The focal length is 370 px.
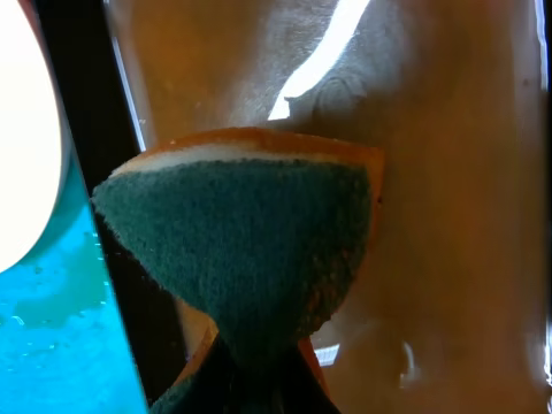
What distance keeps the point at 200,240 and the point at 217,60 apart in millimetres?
114

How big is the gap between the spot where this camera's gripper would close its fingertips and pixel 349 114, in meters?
0.106

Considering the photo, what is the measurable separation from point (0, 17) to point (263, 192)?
0.526 feet

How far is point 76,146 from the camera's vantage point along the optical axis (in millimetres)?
143

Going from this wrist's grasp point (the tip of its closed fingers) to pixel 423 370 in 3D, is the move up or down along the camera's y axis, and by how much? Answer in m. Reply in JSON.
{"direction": "down", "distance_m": 0.046}

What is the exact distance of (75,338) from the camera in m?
0.207

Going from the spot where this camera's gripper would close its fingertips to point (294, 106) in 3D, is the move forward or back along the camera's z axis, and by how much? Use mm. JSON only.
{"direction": "forward", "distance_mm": 68}

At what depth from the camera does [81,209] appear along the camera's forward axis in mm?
188

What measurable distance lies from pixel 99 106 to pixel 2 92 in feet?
0.167

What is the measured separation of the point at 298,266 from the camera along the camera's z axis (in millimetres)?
72

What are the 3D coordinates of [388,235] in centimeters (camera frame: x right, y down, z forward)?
(5.0, 1.3, 17.2)

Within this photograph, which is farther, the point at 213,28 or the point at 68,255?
the point at 68,255

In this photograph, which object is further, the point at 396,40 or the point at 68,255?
the point at 68,255

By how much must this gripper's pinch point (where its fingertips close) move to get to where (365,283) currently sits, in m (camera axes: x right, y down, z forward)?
(0.048, 0.002, 0.085)

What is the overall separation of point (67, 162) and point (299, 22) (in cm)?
12.4

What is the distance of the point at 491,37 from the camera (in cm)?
14.9

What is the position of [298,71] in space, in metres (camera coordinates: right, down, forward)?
(0.009, -0.057, 0.159)

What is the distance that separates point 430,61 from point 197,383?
5.80 inches

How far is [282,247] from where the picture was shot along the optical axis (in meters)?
0.071

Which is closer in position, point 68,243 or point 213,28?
point 213,28

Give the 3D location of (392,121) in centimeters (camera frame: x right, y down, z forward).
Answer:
(4.9, -3.6, 16.0)

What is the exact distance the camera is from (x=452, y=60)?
0.499 ft

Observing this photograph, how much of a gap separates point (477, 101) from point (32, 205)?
0.671 ft

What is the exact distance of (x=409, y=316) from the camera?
181mm

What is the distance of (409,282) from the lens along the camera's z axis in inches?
6.96
